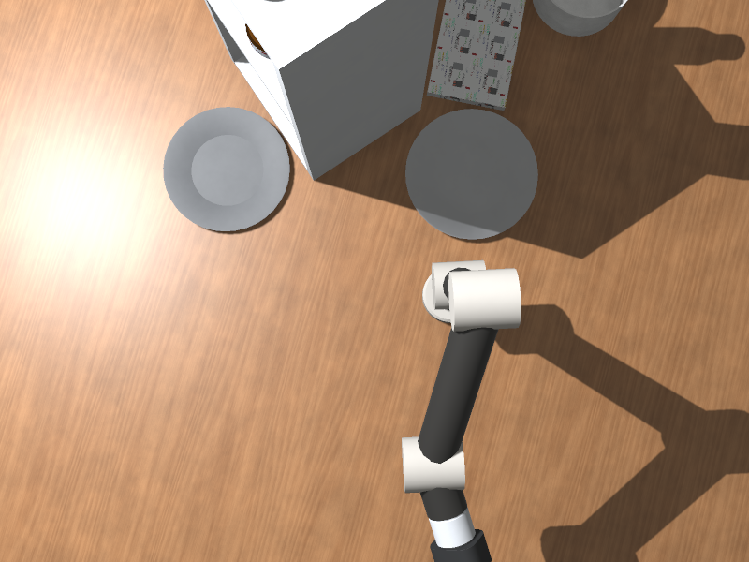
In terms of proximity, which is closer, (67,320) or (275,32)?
(275,32)

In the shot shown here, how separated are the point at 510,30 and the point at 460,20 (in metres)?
0.09

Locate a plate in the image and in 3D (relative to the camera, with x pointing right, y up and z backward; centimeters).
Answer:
[471,173], at (17.2, 19.0, -169.6)

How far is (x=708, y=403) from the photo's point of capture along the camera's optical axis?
1658 millimetres

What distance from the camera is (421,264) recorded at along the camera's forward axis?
5.523 ft

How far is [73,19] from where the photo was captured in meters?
1.73

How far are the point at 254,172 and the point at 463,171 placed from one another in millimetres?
372

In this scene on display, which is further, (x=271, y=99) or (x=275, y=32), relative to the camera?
(x=271, y=99)

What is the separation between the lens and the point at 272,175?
1690mm

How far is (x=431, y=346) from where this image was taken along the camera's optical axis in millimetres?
1669

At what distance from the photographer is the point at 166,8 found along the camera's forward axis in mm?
1732

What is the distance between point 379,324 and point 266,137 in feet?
1.27

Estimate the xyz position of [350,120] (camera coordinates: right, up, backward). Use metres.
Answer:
(-0.037, 0.249, -1.482)

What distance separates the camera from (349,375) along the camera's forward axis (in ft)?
5.46

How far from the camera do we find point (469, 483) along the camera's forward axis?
164.4cm

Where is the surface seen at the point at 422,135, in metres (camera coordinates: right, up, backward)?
(0.085, 0.257, -1.688)

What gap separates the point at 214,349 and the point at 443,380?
0.59 meters
